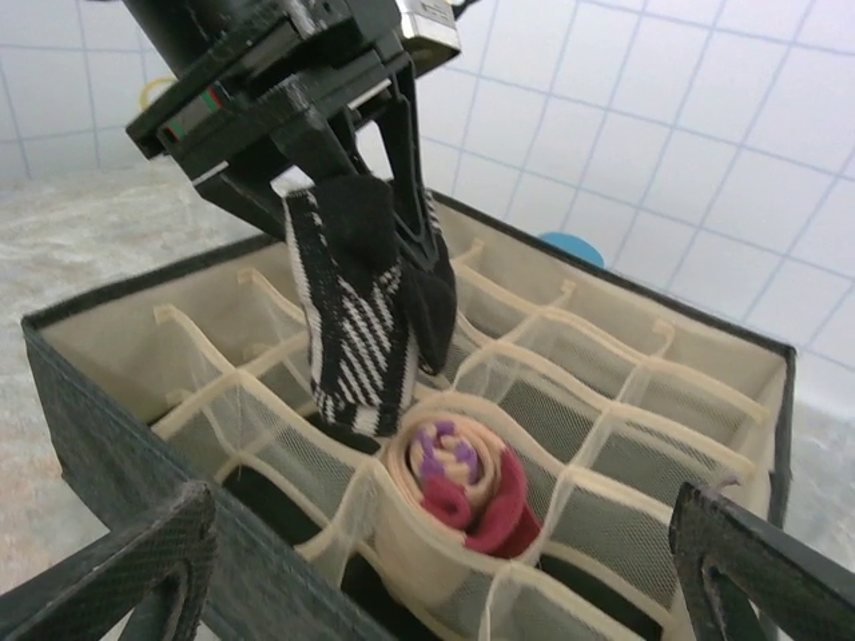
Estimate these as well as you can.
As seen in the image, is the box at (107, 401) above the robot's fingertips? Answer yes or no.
yes

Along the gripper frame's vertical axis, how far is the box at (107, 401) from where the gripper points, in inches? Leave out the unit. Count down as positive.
1.9

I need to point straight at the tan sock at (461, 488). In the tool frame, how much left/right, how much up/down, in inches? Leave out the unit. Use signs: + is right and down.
[0.3, 3.3]

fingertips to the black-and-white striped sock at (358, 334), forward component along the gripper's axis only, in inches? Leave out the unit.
3.9

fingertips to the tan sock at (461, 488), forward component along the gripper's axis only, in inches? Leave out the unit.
3.7

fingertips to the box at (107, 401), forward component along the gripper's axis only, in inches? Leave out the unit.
4.0

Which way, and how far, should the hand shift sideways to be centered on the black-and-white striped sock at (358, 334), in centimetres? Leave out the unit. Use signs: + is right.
-3.0

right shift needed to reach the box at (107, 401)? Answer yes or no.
no

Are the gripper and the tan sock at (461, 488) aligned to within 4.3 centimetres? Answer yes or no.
no

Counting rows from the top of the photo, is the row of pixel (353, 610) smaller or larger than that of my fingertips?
larger

